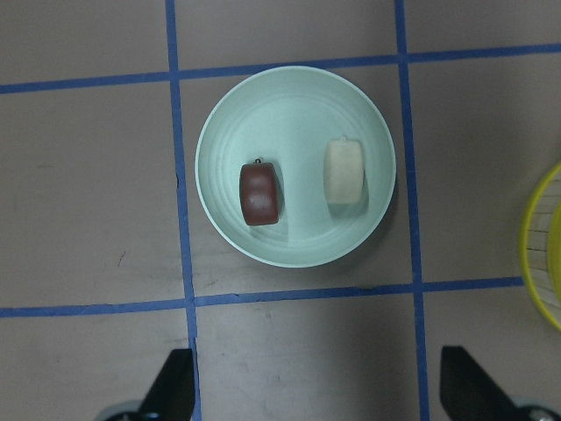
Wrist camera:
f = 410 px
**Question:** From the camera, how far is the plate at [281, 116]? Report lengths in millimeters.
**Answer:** 428mm

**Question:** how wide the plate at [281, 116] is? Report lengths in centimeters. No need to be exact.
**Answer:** 20cm

